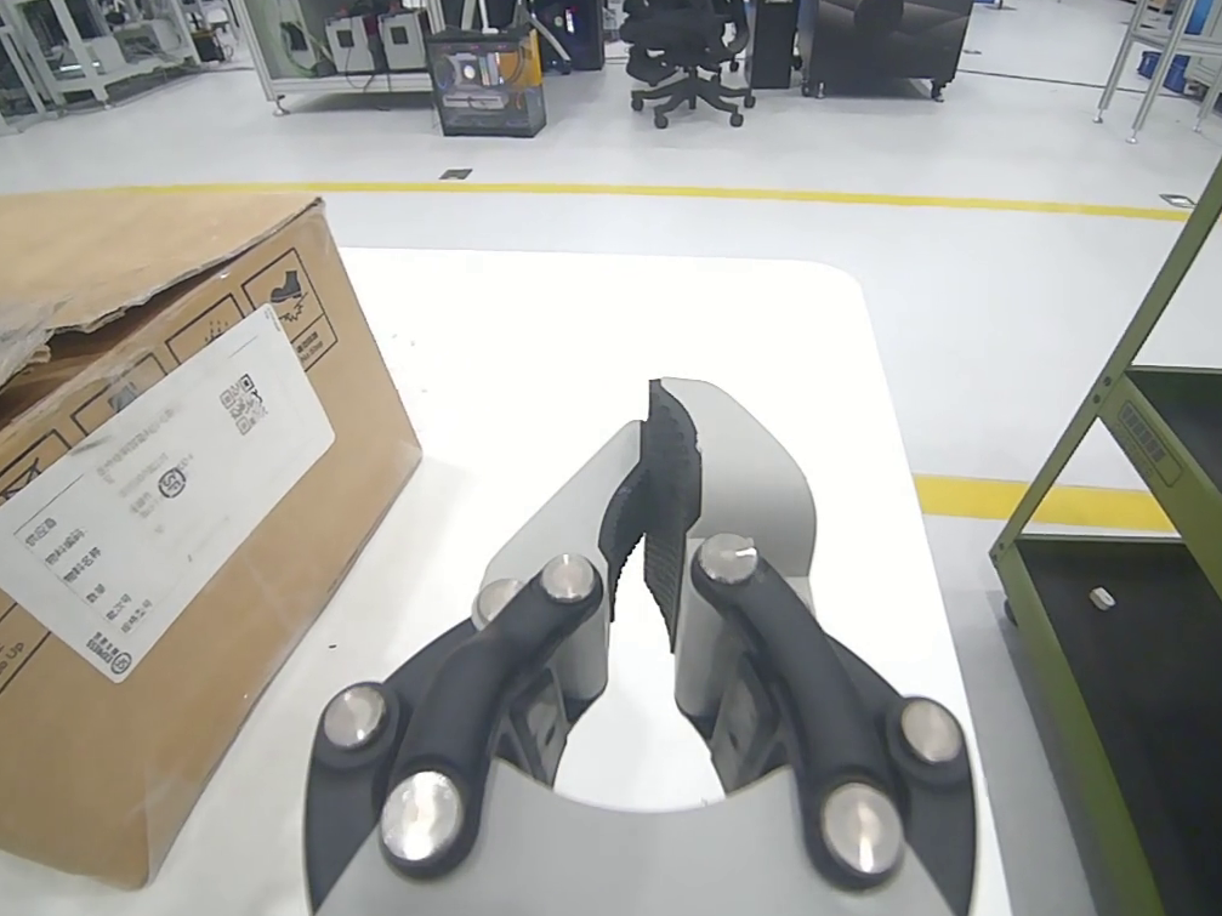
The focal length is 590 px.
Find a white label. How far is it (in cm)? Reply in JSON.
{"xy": [141, 501], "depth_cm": 19.0}
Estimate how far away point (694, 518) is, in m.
0.100
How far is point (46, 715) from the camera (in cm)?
16.3
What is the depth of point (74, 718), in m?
0.172
